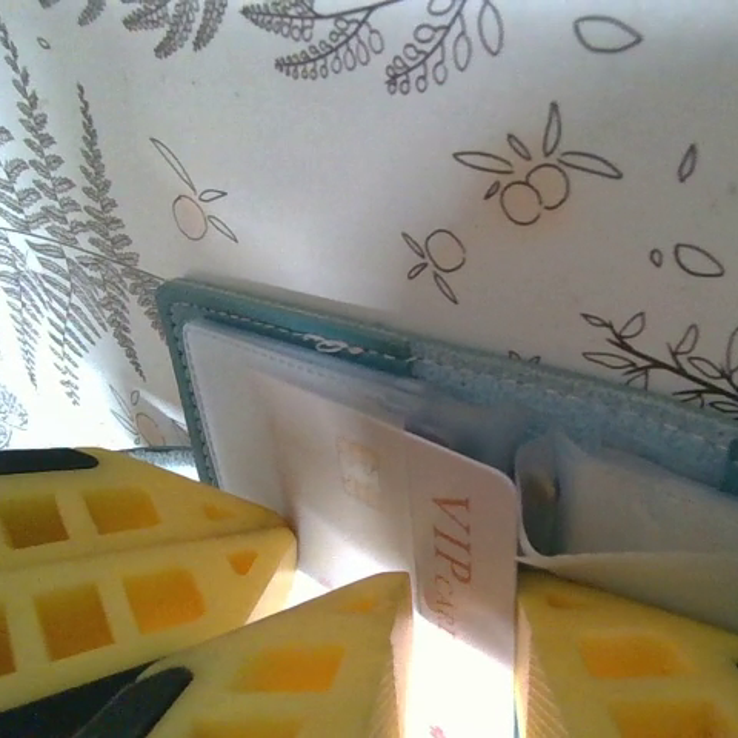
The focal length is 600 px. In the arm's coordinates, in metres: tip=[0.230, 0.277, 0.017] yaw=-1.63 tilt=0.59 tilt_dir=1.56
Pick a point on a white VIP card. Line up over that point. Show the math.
White VIP card: at (449, 508)
Spot straight below the gripper: (461, 597)
Offset right in the image ≈ 0.001 m
Offset up in the image ≈ 0.020 m
Image right, in the arm's axes = (cos(yaw), sin(yaw)) = (cos(-1.63), sin(-1.63)) = (-0.059, -0.998)
Image up, in the arm's axes = (-sin(yaw), cos(yaw)) = (0.998, -0.059)
Move = offset right × image right + offset up × image up = 0.001 × (-0.059, -0.998) + 0.020 × (0.998, -0.059) = (0.020, -0.002) m
Target = tip + move = (0.230, 0.277) + (0.020, -0.002) = (0.250, 0.275) m
Distance to move = √(0.020² + (-0.002)²) = 0.02010 m
Lined up to begin with (within 0.02 m)? 0.02010 ≥ 0.02, so no
